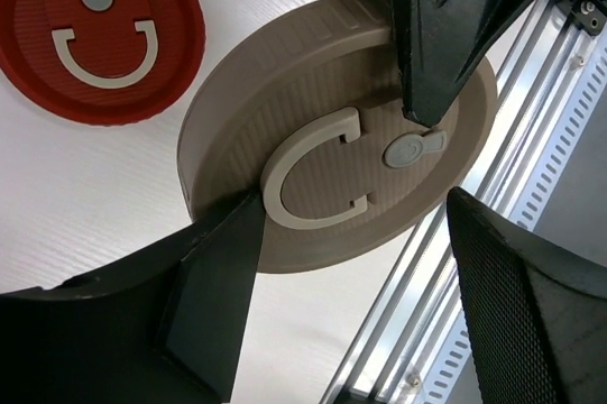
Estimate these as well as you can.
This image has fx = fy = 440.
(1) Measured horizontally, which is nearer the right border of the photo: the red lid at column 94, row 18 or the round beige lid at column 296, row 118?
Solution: the round beige lid
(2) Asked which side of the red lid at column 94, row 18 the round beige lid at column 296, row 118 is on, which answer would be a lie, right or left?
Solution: left
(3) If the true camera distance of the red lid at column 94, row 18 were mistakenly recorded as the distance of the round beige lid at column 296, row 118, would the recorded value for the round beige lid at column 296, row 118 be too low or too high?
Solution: too high
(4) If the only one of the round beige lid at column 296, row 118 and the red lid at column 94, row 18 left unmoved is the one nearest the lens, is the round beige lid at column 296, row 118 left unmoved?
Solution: yes
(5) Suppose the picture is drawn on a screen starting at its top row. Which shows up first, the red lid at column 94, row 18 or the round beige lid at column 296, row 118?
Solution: the red lid
